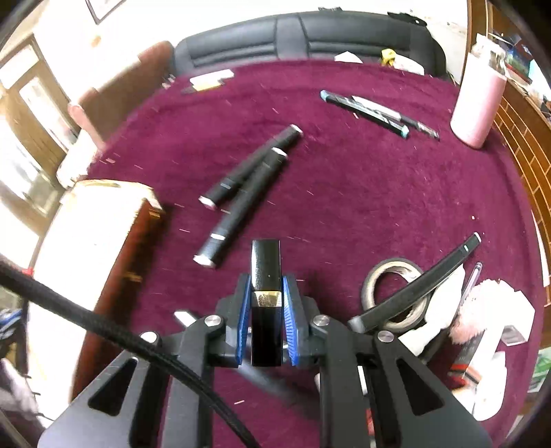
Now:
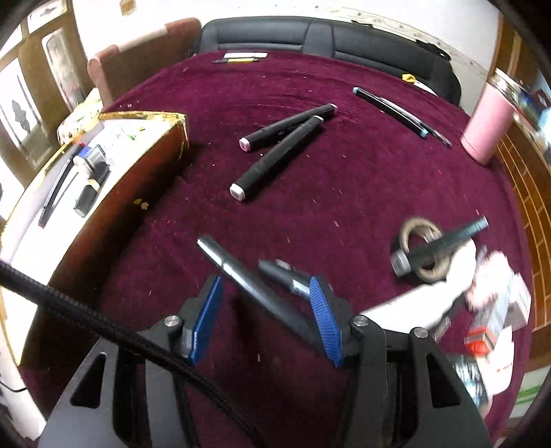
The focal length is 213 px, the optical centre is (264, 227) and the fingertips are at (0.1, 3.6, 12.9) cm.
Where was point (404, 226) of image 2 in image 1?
[370, 275]
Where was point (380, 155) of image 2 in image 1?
[351, 179]
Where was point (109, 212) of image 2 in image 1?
[106, 303]
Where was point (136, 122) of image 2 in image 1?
[114, 191]
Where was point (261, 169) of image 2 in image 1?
[222, 232]
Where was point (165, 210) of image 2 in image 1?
[150, 283]
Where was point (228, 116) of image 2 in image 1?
[195, 165]
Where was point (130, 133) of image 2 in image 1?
[110, 207]
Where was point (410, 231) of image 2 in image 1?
[377, 278]
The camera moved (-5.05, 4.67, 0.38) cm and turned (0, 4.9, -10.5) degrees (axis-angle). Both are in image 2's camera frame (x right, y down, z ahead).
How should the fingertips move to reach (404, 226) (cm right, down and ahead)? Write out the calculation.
Same point in image 1: (370, 275)
Lens distortion: too large to triangulate
Depth ~ 13.8 cm
Right of the camera ~ 10.7 cm
Down from the camera ~ -0.1 cm
From the fingertips = (right, down, depth) - fingertips = (10.7, -0.1, 13.8) - (0.1, 3.6, 12.9) = (10.6, -3.7, 0.9) cm
Is that point where the fingertips would close? no
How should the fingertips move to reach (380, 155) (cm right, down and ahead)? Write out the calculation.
Same point in image 1: (351, 179)
Lens distortion: too large to triangulate
Depth ~ 20.3 cm
Right of the camera ~ 12.9 cm
Down from the camera ~ -7.9 cm
From the fingertips = (right, down, depth) - fingertips = (12.9, -7.9, 20.3) - (0.1, 3.6, 12.9) = (12.8, -11.5, 7.4) cm
Is that point where the fingertips would close? no
